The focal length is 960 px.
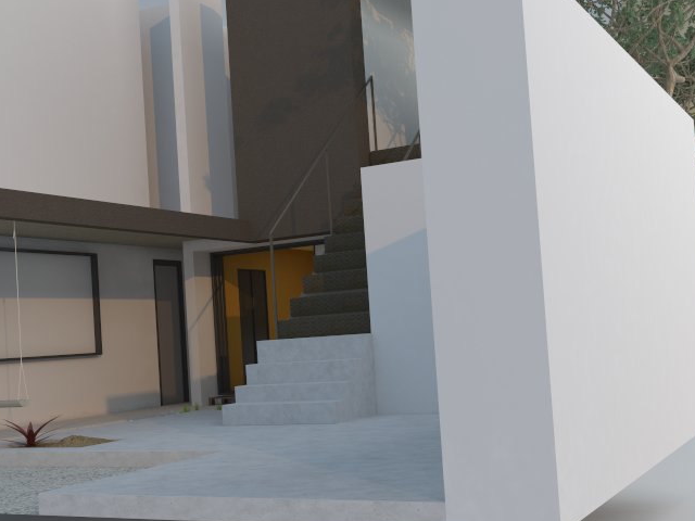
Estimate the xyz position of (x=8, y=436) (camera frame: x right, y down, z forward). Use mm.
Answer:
(-3388, 1766, 9646)

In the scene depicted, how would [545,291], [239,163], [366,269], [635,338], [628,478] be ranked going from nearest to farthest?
1. [545,291]
2. [628,478]
3. [635,338]
4. [366,269]
5. [239,163]

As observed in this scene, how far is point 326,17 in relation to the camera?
1153 cm

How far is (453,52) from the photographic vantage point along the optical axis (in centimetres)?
399

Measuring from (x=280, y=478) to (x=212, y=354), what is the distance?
807 centimetres

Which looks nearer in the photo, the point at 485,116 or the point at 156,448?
the point at 485,116

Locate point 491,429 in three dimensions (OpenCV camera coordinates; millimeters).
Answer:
(582, 683, 3840)

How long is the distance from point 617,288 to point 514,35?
1590 millimetres

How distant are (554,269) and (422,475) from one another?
1381mm

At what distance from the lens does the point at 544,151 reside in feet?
12.9

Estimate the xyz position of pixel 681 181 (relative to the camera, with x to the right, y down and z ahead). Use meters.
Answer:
(2.39, -0.56, 6.79)

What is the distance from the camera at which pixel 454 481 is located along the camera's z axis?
3.91 metres

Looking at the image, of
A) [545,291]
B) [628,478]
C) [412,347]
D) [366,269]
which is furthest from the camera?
[366,269]

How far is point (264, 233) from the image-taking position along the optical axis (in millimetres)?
11850

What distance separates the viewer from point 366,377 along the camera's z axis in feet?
27.8

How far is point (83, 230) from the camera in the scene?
1108cm

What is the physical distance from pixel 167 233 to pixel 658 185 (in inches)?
240

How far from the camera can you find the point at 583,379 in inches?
163

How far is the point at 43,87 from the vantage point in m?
11.9

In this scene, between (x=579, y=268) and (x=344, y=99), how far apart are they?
7460 millimetres

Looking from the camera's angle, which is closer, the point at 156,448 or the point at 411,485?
the point at 411,485

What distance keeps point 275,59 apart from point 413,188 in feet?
13.4
